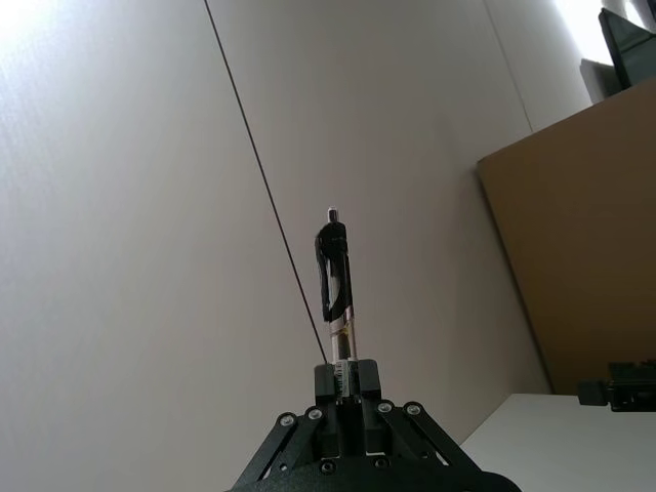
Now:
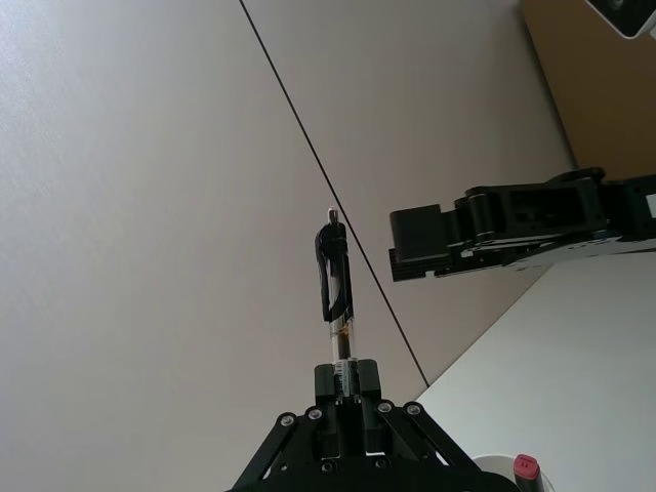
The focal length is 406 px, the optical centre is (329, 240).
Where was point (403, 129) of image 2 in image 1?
[375, 256]
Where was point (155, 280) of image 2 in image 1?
[117, 375]
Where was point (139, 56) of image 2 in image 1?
[152, 163]
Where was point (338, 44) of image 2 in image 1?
[326, 176]
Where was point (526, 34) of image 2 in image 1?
[482, 189]
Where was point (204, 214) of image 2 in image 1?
[181, 313]
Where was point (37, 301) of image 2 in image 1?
out of view
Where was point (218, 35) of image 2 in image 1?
[225, 155]
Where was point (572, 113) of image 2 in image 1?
[520, 260]
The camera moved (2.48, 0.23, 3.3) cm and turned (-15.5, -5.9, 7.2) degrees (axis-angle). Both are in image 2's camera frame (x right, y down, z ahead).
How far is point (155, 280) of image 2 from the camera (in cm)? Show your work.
In image 1: (117, 375)
Lens distortion: small
With the camera's turn undone = (117, 375) rotated by (15.5, 5.9, -7.2) degrees = (188, 278)
Parallax in x = 188 − 155 = 33 px
Pixels from centre = 188 − 329 = -141 px
Depth = (focal length × move right − pixels from centre × move ahead) / parallax = (406 × 2.48 − (-141) × 3.3) / 33 = (1006.88 − (-465.3)) / 33 = 1472.18 / 33 = 44.6 cm
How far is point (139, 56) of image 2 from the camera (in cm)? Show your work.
In image 1: (152, 163)
Lens distortion: small
With the camera's turn undone = (152, 163) rotated by (15.5, 5.9, -7.2) degrees = (172, 68)
Parallax in x = 172 − 139 = 33 px
Pixels from centre = 172 − 329 = -157 px
Depth = (focal length × move right − pixels from centre × move ahead) / parallax = (406 × 2.48 − (-157) × 3.3) / 33 = (1006.88 − (-518.1)) / 33 = 1524.98 / 33 = 46.2 cm
